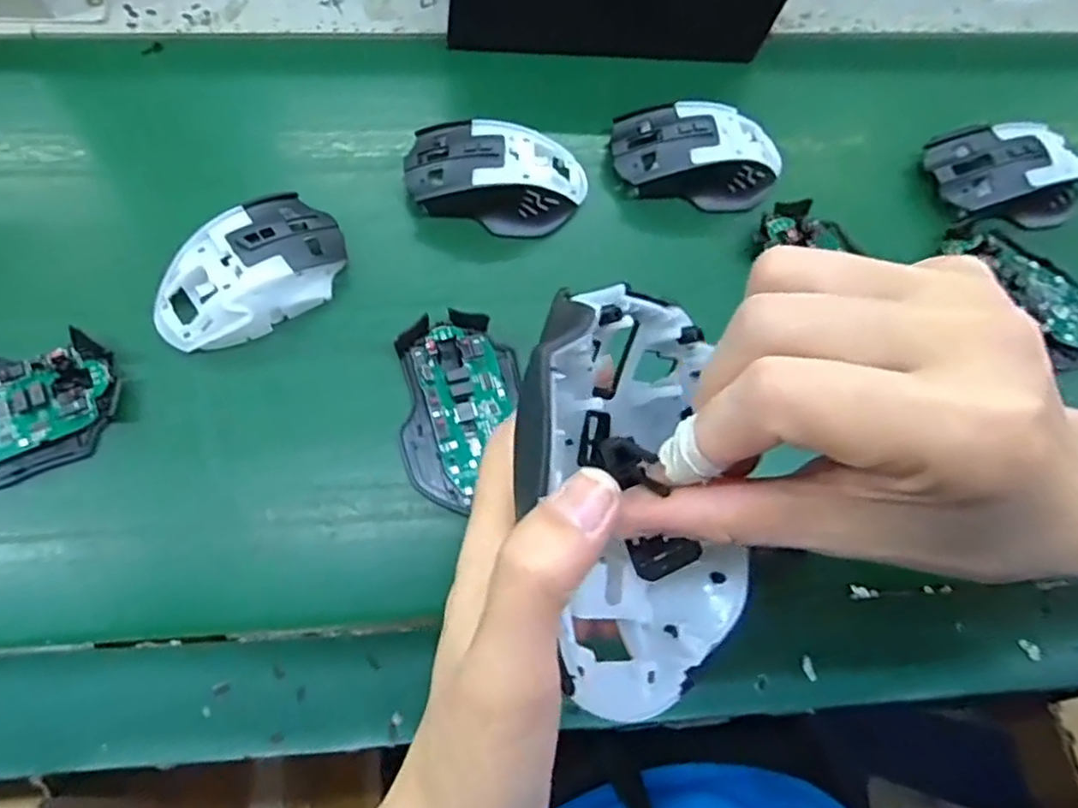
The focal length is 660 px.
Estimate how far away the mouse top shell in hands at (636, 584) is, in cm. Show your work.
Edges: (579, 292), (658, 719)
True size ~ 12.1 cm
Size in the image = sqrt((658 - 579)**2 + (719 - 292)**2) = 434 px
Depth = focal length * true size / size in the image = 660 * 12.1 / 434 = 18.4 cm
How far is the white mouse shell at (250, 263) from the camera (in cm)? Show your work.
Edges: (153, 323), (337, 223)
True size ~ 12.2 cm
Size in the image = sqrt((337 - 153)**2 + (323 - 223)**2) = 209 px
Depth = focal length * true size / size in the image = 660 * 12.2 / 209 = 38.5 cm
